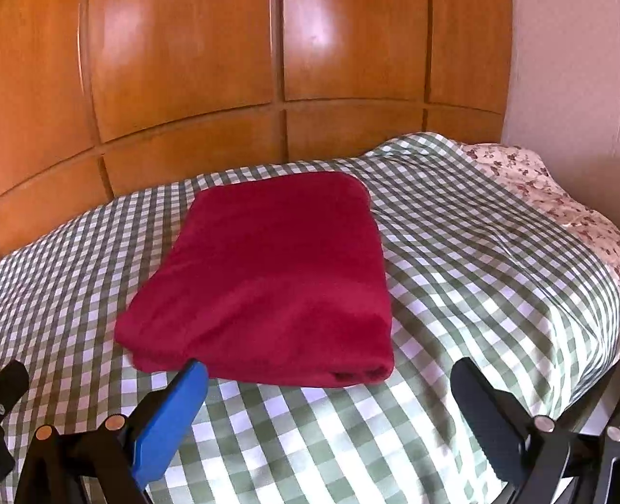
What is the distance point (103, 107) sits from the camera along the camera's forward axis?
17.07 inches

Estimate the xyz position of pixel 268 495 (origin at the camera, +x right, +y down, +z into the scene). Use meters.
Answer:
(-0.030, 0.154, 0.143)

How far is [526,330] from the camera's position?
0.233 metres

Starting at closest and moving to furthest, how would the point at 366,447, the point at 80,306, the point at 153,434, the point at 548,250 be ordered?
1. the point at 153,434
2. the point at 366,447
3. the point at 80,306
4. the point at 548,250

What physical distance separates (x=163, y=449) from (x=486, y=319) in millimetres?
294

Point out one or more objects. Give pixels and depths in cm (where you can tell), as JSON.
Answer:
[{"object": "pale wall", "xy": [592, 77]}, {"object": "red garment", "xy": [270, 274], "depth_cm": 21.7}, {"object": "floral sheet", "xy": [582, 212]}]

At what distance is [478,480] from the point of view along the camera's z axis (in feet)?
0.500

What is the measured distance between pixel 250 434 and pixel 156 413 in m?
0.130

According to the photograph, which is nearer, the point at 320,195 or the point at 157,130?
the point at 320,195

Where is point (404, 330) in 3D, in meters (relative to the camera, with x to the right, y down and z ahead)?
(0.082, 0.067, 0.244)

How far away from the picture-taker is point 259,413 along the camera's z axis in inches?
7.27

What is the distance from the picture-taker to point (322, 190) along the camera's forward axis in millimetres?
340

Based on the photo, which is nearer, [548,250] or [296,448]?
[296,448]

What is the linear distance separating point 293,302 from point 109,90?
1.846ft

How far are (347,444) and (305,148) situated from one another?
623 mm

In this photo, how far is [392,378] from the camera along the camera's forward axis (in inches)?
8.05

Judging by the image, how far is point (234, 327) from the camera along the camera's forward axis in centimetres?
18.7

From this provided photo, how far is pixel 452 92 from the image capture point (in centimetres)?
70.1
